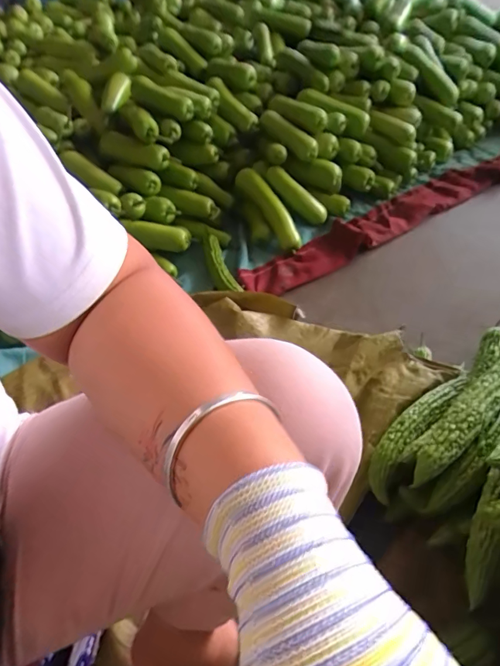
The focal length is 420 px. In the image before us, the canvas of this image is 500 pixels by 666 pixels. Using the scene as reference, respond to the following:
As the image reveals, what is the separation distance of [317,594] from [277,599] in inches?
0.48

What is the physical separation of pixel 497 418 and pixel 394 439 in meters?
0.13

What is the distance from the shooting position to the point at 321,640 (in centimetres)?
11.4

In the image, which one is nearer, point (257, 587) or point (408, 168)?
point (257, 587)

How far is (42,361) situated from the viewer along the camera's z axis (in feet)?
2.63

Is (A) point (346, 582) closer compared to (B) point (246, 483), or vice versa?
(A) point (346, 582)

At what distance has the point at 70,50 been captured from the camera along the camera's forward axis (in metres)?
1.35

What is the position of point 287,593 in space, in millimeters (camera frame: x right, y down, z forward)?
(11, 78, 124)

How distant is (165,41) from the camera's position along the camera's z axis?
1326 mm

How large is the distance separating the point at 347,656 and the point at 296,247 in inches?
38.11

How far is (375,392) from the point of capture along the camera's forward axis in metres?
0.69

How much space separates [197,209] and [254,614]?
1032 millimetres

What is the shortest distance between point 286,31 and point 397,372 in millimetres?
1214

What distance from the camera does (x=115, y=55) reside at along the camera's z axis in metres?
1.26

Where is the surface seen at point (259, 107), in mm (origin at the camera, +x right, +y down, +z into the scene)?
(26, -652, 1203)

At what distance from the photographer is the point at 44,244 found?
0.716ft

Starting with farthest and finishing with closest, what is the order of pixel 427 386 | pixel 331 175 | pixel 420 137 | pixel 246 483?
1. pixel 420 137
2. pixel 331 175
3. pixel 427 386
4. pixel 246 483

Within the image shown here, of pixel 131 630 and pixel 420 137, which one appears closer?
pixel 131 630

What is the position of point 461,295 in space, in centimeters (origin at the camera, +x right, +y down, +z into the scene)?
(46.7, -8.2, 91.6)

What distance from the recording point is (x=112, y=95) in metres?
1.16

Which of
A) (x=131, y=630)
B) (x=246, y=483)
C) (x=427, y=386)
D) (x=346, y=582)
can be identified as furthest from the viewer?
(x=427, y=386)

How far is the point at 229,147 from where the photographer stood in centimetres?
114.7

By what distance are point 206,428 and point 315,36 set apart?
60.41 inches
